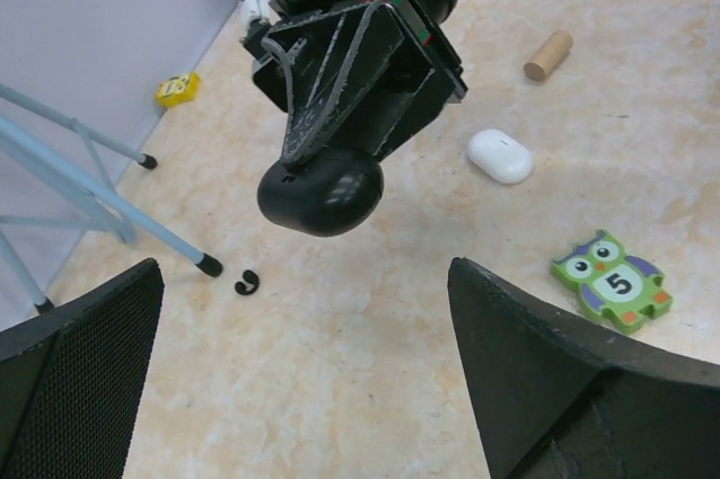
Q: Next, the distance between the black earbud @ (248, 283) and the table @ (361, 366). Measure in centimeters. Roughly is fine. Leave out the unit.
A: 15
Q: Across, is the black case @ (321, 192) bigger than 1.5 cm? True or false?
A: true
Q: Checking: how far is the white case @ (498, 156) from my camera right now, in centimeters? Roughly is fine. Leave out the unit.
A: 44
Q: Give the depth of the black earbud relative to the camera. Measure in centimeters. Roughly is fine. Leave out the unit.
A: 51
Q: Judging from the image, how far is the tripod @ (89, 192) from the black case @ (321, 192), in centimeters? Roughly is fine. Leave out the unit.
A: 35
